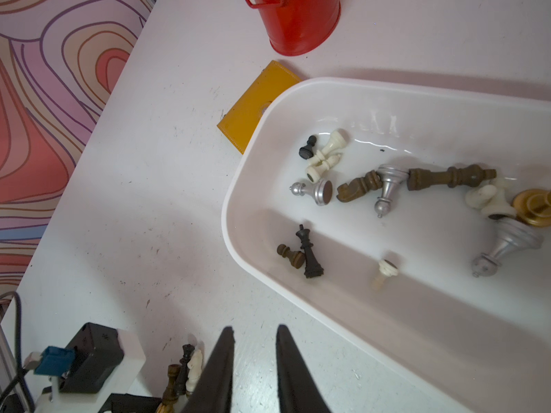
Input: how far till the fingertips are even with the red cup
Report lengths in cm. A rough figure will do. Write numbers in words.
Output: Twenty-seven centimetres.
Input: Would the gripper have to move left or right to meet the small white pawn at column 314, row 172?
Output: Right.
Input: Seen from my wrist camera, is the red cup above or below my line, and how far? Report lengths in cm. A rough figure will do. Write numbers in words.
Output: Fifteen centimetres up.
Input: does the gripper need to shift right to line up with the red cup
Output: Yep.
